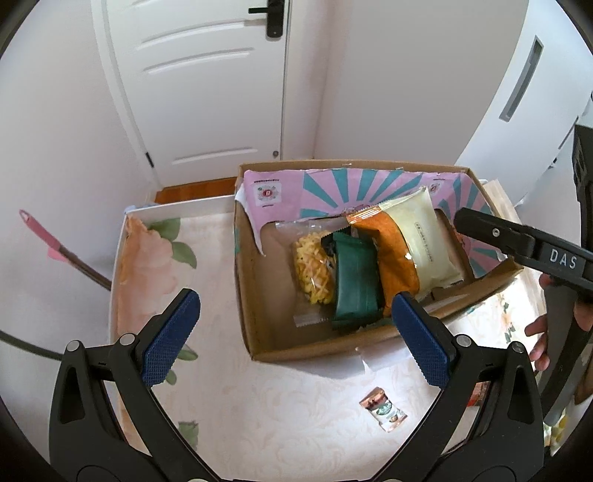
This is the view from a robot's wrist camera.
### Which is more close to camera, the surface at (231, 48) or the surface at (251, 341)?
That would be the surface at (251, 341).

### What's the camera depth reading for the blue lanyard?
I don't see the blue lanyard anywhere in the frame.

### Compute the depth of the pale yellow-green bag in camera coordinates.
It's about 0.200 m away.

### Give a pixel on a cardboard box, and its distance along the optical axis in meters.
(296, 350), 0.129 m

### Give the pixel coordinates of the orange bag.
(396, 259)

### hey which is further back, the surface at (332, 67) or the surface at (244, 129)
The surface at (244, 129) is the more distant one.

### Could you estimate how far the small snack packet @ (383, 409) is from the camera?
Somewhere near 0.173 m.

